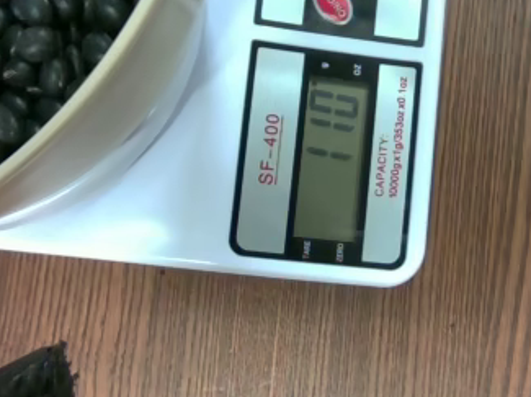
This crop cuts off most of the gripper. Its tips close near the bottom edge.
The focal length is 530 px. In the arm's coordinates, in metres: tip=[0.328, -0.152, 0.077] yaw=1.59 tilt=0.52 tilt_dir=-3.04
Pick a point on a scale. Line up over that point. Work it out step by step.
Scale: pixel (276, 183)
Where the gripper would land: (340, 307)
Gap right in the image ~ -0.020 m
Gap up in the image ~ 0.041 m
Image right, in the arm's axes = (cos(yaw), sin(yaw)) = (cos(1.59), sin(1.59)) = (-0.019, 1.000)
Image up, in the arm's axes = (-sin(yaw), cos(yaw)) = (-1.000, -0.019)
Move = gap right * image right + gap up * image up = -0.020 * (-0.019, 1.000) + 0.041 * (-1.000, -0.019) = (-0.041, -0.021) m
Target = tip + move = (0.328, -0.152) + (-0.041, -0.021) = (0.287, -0.173) m
Length of the move = sqrt((-0.041)**2 + (-0.021)**2) = 0.046 m
Lined up before the move (within 0.02 m)? 0.046 >= 0.02, so no
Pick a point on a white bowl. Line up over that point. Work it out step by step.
White bowl: pixel (131, 90)
Where the gripper would land: (340, 307)
Gap right in the image ~ -0.038 m
Gap up in the image ~ 0.053 m
Image right, in the arm's axes = (cos(yaw), sin(yaw)) = (cos(1.59), sin(1.59)) = (-0.019, 1.000)
Image up, in the arm's axes = (-sin(yaw), cos(yaw)) = (-1.000, -0.019)
Move = gap right * image right + gap up * image up = -0.038 * (-0.019, 1.000) + 0.053 * (-1.000, -0.019) = (-0.052, -0.039) m
Target = tip + move = (0.328, -0.152) + (-0.052, -0.039) = (0.276, -0.191) m
Length of the move = sqrt((-0.052)**2 + (-0.039)**2) = 0.065 m
Lined up before the move (within 0.02 m)? 0.065 >= 0.02, so no
